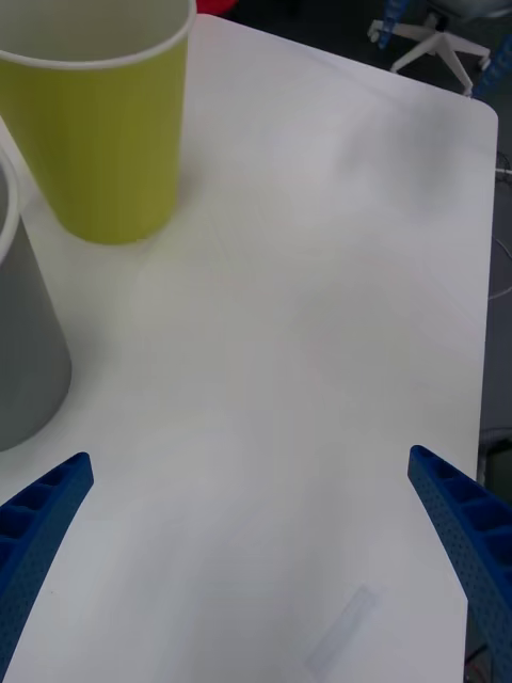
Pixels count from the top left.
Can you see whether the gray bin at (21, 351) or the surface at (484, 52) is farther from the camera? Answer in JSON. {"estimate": "surface at (484, 52)"}
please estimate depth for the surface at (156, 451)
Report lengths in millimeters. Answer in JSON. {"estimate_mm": 404}
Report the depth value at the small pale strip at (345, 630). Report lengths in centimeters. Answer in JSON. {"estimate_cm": 35.7}
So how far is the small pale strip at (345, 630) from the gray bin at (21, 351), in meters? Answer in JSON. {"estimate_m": 0.346}
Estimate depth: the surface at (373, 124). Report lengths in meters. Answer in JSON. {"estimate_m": 0.667}
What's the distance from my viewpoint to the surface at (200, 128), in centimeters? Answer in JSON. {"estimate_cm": 61.4}
